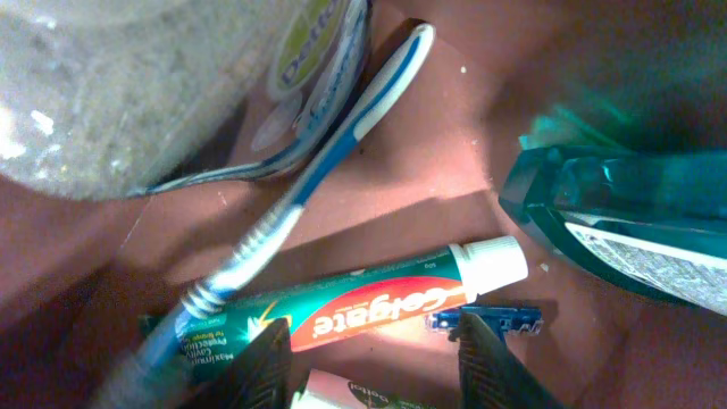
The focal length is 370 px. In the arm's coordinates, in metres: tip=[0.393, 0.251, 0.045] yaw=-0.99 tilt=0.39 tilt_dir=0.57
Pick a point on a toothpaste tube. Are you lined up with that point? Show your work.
Toothpaste tube: pixel (354, 301)
Going straight down, the gripper lands at: (360, 296)
Error right in the image ≈ -0.002 m
Error up in the image ≈ -0.001 m
Image right, in the arm's axes = (cos(yaw), sin(yaw)) = (cos(-0.99), sin(-0.99)) = (0.549, -0.836)
Image up, in the arm's axes = (-sin(yaw), cos(yaw)) = (0.836, 0.549)
Move = error right · image right + error up · image up = -0.002 · (0.549, -0.836) + (-0.001) · (0.836, 0.549) = (-0.002, 0.001) m
Goal = tip + move = (0.393, 0.251) + (-0.002, 0.001) = (0.391, 0.252) m
Distance to move = √((-0.002)² + 0.001²) = 0.002 m
Lined up (within 0.02 m)? 0.002 < 0.02, so yes
